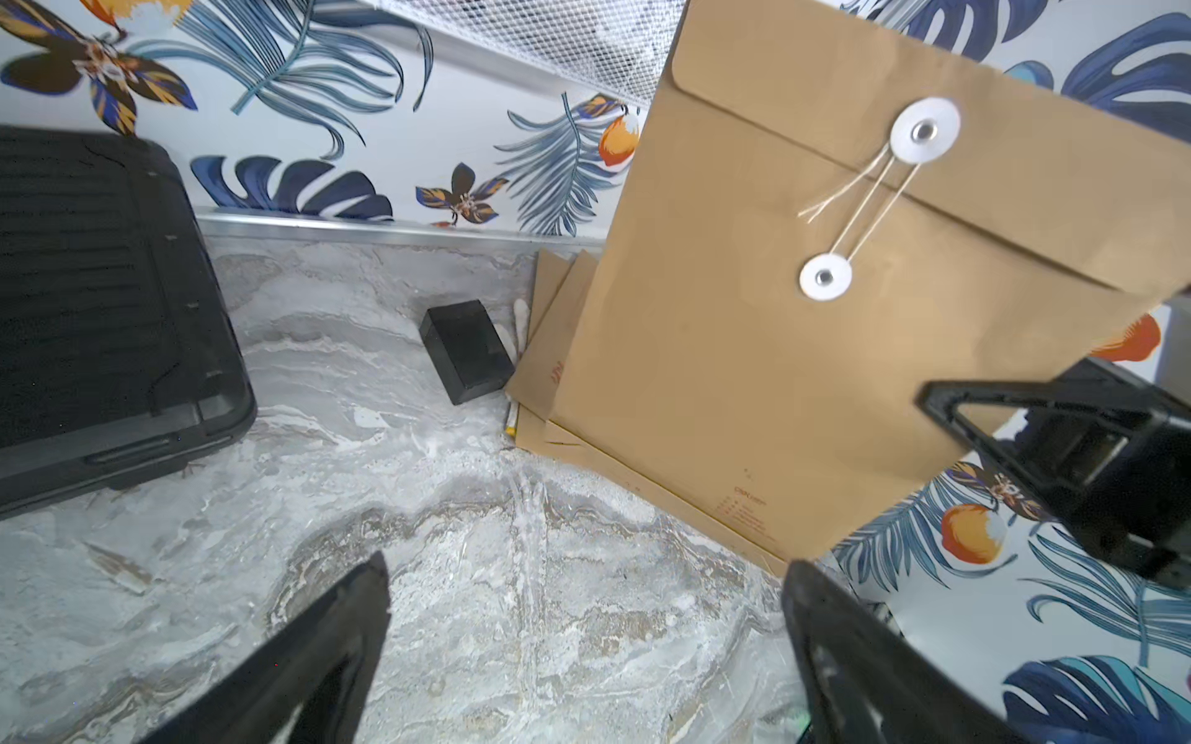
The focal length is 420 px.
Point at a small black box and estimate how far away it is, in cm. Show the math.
Pixel: (461, 339)
Edges: (445, 306), (487, 393)
Span in the image = √((487 - 445)² + (393 - 306)²) = 97 px
Actual span ≈ 10.8 cm
Distance from the camera = focal length × actual span / span in the image = 420 × 10.8 / 97 = 46.8 cm
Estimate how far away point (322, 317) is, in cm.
44.4
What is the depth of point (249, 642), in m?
0.30
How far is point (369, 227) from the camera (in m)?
0.54
